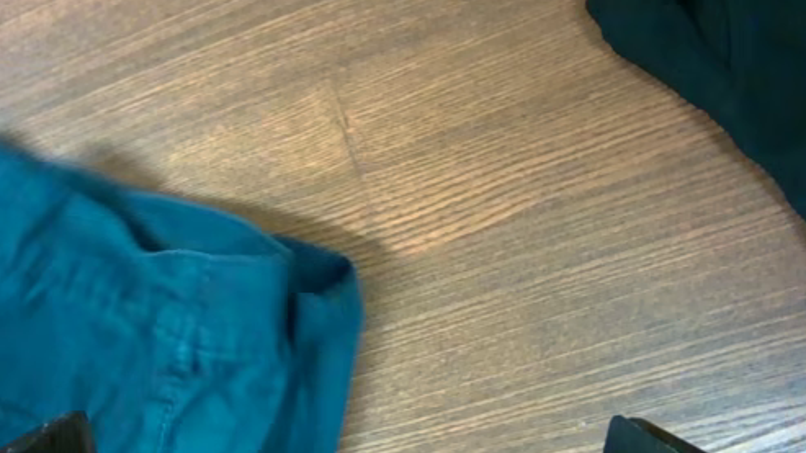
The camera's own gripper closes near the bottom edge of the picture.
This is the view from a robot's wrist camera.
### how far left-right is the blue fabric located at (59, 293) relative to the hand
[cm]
Left by 15.4 centimetres.

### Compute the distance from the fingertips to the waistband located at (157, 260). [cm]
19.2 centimetres.

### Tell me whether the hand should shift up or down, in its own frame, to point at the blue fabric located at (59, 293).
Down.

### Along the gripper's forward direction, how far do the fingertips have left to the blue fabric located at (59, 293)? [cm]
16.0 centimetres.

